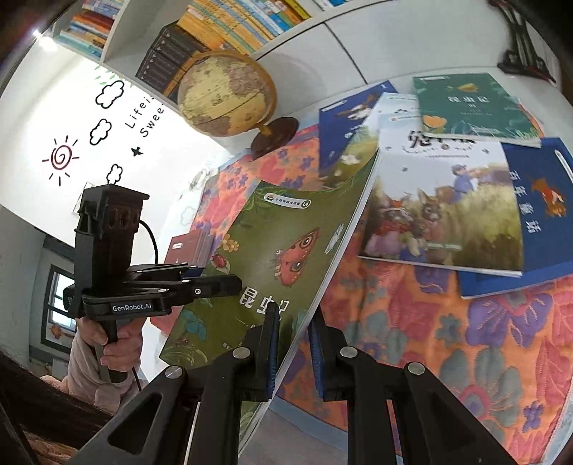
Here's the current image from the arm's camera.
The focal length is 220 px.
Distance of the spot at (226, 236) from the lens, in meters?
0.227 m

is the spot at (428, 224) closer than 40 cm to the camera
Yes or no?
yes

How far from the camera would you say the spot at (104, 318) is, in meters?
0.122 m

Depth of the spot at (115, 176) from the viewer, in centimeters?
119.8 cm

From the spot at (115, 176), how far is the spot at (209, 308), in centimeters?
169.0 cm

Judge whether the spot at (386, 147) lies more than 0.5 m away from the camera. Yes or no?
no

